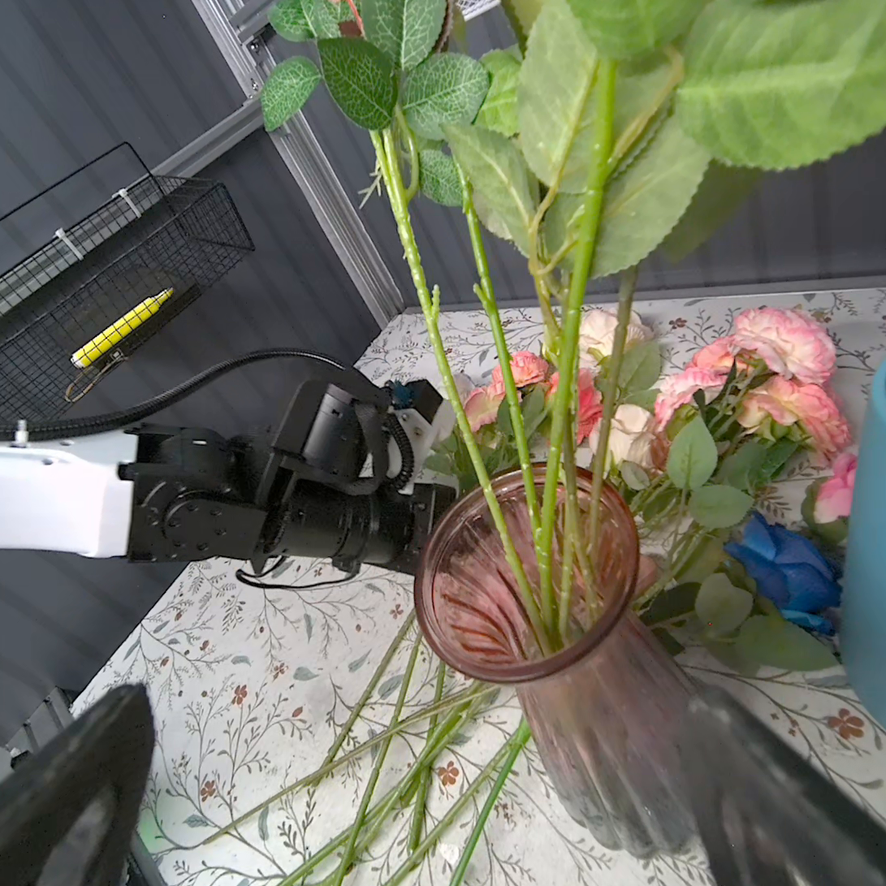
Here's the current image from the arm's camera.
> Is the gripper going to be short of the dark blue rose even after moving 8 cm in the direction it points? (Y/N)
Y
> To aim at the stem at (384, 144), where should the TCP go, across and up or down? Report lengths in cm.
1.8 to the left, then 7.8 up
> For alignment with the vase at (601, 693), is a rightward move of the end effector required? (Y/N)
Y
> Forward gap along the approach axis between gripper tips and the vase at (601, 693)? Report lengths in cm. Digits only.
10.2
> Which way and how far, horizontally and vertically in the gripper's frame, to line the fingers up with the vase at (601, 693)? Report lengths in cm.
7.8 to the right, then 12.5 down
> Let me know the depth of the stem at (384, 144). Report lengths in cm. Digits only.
23.3
